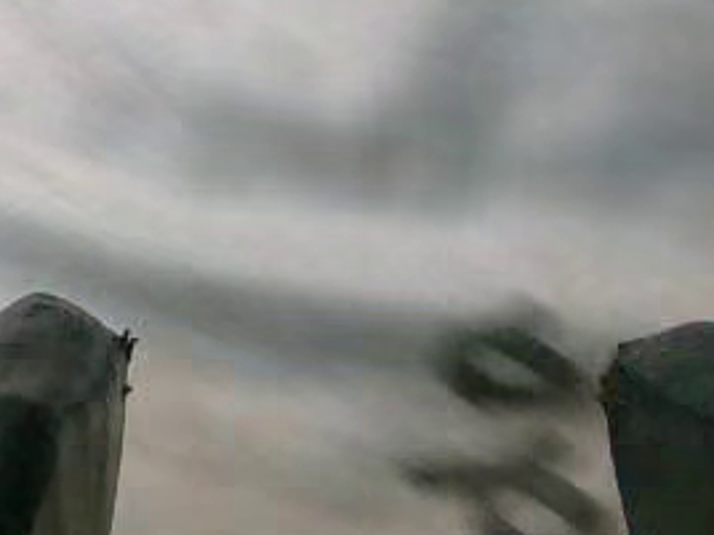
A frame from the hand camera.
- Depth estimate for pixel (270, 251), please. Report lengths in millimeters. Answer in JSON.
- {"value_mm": 121}
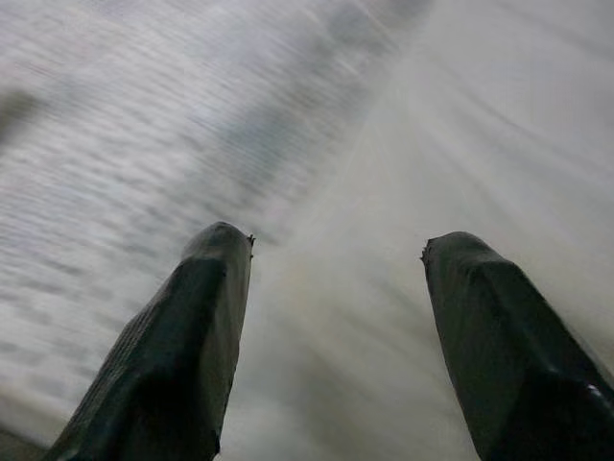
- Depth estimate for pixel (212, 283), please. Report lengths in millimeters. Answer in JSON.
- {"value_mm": 69}
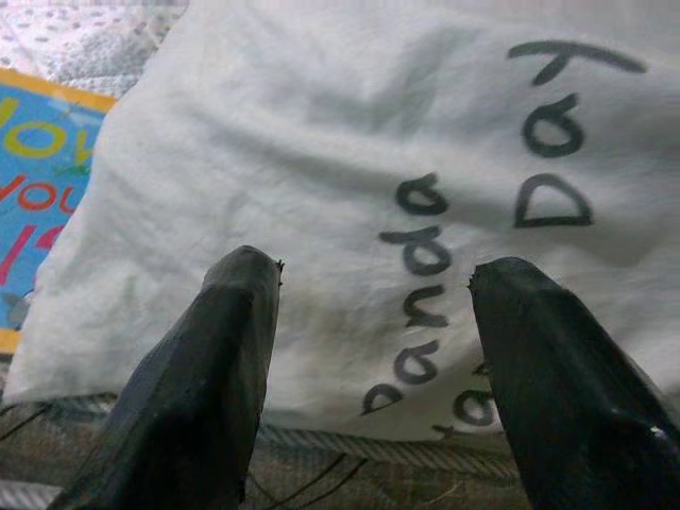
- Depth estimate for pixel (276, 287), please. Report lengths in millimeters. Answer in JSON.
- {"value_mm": 107}
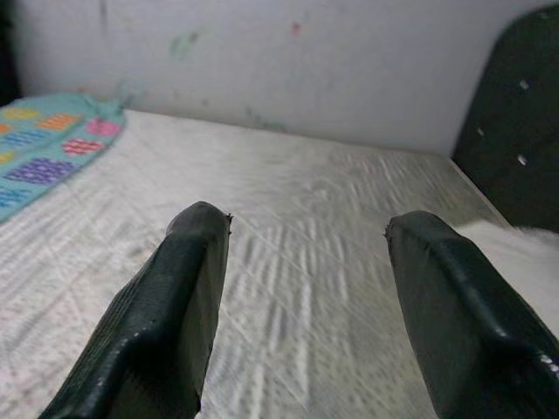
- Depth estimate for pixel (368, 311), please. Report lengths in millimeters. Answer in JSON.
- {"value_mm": 670}
